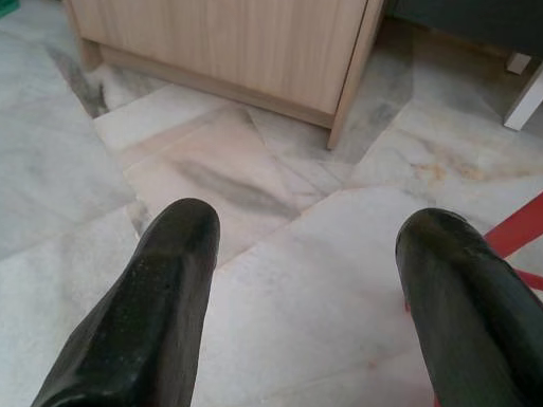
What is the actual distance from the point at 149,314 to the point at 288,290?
643 mm

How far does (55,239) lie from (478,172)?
82.3cm

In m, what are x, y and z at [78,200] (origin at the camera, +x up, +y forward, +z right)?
(0.005, 0.755, -0.338)

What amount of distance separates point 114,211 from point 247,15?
1.324ft

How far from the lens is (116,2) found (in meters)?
0.79

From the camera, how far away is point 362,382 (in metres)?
0.61

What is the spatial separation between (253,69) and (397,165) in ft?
1.14

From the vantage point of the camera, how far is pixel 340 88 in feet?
2.52

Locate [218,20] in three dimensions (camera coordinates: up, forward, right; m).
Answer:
(0.316, 0.748, -0.092)

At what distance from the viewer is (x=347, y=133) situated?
3.031 feet

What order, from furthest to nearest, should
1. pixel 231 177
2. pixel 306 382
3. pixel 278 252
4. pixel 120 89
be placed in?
pixel 120 89 → pixel 231 177 → pixel 278 252 → pixel 306 382

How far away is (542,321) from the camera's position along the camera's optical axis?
0.06 m

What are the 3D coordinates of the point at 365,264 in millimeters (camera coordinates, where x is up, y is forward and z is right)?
(-106, 734, 161)

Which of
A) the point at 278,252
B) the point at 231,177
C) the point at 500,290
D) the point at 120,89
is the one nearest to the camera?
the point at 500,290

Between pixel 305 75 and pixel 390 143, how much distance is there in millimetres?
262

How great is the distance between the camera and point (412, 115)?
3.217 feet

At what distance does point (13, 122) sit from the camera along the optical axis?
0.85 metres

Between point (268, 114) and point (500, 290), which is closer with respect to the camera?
point (500, 290)

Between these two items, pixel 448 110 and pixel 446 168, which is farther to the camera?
pixel 448 110

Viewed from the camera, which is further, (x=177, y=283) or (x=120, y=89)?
(x=120, y=89)

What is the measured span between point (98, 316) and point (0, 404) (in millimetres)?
638

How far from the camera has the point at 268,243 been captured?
2.428 ft

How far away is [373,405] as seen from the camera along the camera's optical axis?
595 mm
